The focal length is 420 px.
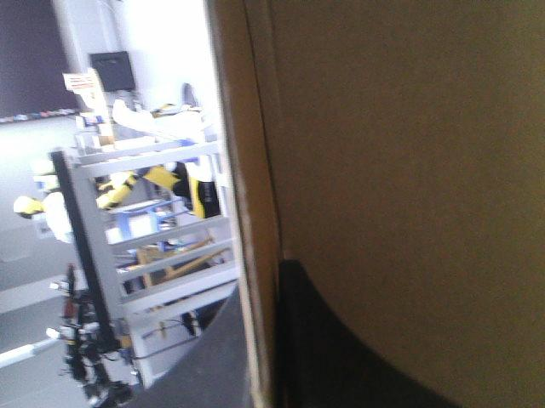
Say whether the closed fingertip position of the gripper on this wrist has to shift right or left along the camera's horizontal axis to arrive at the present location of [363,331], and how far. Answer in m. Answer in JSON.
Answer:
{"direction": "right", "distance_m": 0.035}

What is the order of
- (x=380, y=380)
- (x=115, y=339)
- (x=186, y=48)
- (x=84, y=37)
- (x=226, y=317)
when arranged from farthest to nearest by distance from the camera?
(x=84, y=37) → (x=186, y=48) → (x=115, y=339) → (x=226, y=317) → (x=380, y=380)

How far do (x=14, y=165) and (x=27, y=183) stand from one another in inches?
7.58

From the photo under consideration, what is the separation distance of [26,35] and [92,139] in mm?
1066

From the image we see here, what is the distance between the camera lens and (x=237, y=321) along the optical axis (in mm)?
86

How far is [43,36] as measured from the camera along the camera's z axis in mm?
3900

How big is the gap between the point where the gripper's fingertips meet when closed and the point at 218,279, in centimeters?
175.7

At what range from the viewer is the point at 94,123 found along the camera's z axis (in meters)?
4.101

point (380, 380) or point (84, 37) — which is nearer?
point (380, 380)

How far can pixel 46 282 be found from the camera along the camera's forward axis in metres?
4.118

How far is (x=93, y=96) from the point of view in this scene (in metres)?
4.102

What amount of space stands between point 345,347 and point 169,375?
0.030m

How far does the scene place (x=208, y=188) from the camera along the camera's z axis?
268.5cm

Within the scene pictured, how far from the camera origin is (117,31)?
4.332 metres

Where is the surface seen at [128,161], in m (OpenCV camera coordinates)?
(-0.530, -0.080, 1.590)

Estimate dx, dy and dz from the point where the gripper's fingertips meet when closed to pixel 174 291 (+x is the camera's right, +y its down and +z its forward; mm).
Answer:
(-384, 410, 1601)

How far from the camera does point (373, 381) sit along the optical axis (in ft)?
0.208

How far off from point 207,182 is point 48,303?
246.2 centimetres

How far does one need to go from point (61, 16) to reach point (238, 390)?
4800mm

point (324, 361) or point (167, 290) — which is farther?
point (167, 290)

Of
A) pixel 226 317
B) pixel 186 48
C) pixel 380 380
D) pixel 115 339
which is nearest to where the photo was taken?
pixel 380 380

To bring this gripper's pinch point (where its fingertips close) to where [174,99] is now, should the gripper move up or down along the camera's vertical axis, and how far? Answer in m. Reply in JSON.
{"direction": "up", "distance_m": 0.716}

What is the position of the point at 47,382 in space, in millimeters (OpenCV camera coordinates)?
(-1660, 1502, 3185)

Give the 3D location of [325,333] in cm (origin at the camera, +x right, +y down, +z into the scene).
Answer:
(1.1, 2.8, 8.0)

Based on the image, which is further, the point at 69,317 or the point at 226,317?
the point at 69,317

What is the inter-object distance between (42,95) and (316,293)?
446.0cm

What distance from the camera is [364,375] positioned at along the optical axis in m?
0.065
